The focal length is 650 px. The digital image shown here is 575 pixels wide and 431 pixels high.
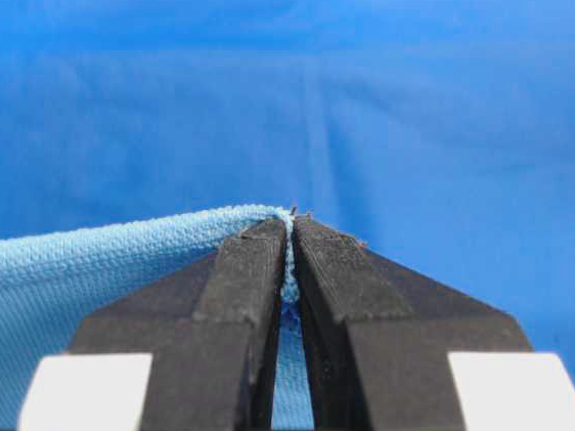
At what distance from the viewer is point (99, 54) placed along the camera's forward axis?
15.16 inches

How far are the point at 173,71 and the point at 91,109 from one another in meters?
0.053

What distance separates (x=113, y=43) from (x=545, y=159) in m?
0.261

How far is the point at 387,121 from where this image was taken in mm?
374

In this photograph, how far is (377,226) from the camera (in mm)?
342

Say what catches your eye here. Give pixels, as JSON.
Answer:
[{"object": "towel", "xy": [70, 276]}]

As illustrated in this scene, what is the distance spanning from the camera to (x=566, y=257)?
0.339 metres

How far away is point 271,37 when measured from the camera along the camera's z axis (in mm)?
399

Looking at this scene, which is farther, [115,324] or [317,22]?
[317,22]

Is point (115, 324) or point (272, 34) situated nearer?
point (115, 324)

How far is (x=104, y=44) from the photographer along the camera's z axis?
1.277 ft

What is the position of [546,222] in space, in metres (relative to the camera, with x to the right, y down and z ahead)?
(0.137, 0.004, 0.348)

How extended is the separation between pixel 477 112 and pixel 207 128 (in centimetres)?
15.6

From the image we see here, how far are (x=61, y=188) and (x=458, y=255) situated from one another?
0.210 meters

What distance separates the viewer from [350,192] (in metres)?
0.350

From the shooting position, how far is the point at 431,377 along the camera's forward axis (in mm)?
70

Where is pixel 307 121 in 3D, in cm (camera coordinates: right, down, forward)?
(1.1, -5.4, 37.1)
